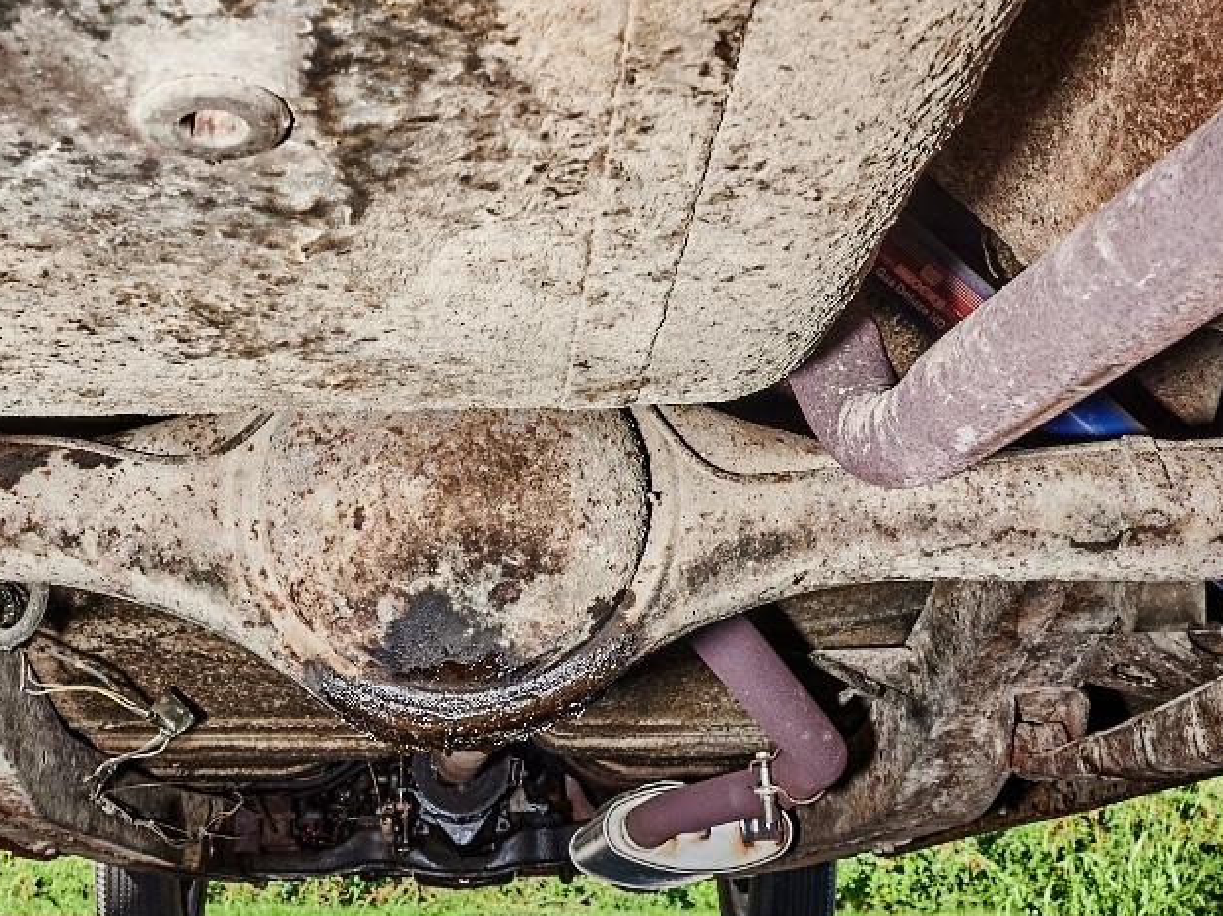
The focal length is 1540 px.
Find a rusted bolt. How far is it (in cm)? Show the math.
Pixel: (211, 117)
Edges: (132, 115), (286, 119)
Apparent size = √((286 − 132)² + (119 − 115)²) = 154 px
Actual size ≈ 5.5 cm
Distance = focal length × actual size / apparent size = 1540 × 5.5 / 154 = 55.0 cm
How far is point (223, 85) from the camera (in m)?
0.536
